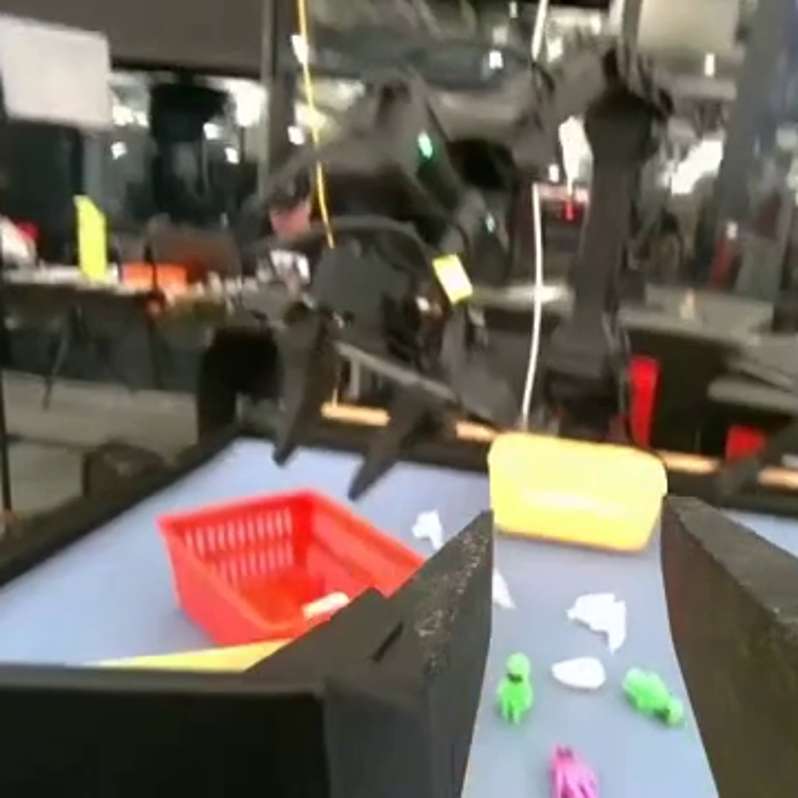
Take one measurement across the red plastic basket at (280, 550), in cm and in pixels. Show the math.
True span ~ 13.7 cm
Opposite edges: (175, 588), (398, 542)
Span in pixels = sqrt((398 - 175)**2 + (588 - 542)**2) = 228 px
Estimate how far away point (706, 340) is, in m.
1.050
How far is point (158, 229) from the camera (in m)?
2.369
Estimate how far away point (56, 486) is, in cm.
254.3
